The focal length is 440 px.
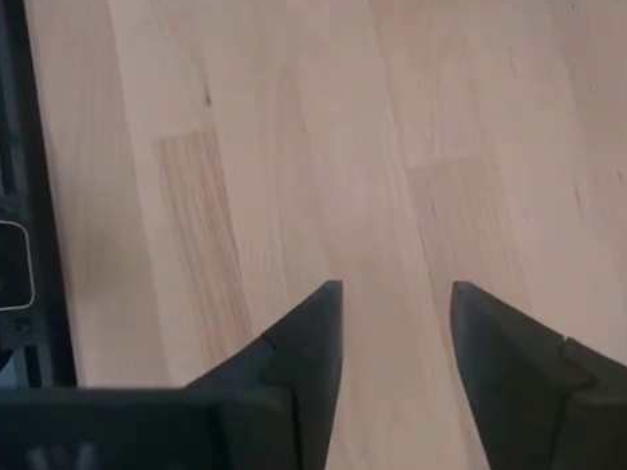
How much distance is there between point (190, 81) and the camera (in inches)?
9.47

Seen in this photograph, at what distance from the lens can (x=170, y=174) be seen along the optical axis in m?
0.238

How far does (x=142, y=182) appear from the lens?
0.788 feet

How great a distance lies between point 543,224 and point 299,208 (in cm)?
12.6

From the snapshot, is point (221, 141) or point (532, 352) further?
point (221, 141)

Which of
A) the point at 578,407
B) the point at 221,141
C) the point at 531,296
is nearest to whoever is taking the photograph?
the point at 578,407

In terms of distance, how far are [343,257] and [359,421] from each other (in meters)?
0.083

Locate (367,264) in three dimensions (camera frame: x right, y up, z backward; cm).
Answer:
(2.8, -1.5, -22.3)

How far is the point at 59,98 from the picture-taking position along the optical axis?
25.0 cm

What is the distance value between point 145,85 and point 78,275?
108 mm

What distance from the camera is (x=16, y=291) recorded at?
0.218 m

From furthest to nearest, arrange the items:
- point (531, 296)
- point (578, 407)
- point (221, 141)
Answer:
point (221, 141), point (531, 296), point (578, 407)

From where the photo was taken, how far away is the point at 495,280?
0.214m

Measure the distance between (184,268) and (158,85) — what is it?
3.97 inches

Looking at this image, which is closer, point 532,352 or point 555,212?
point 532,352

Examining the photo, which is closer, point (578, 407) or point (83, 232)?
point (578, 407)

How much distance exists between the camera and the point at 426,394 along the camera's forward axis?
215mm

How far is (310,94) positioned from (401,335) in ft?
0.442

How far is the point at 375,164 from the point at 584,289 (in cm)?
12.4

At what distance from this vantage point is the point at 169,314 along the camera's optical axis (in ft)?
0.766

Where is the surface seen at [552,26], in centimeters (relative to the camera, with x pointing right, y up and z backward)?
(12.7, 11.1, -22.0)

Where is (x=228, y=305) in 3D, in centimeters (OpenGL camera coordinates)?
(-4.3, -3.7, -23.0)

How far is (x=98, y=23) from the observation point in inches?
9.83
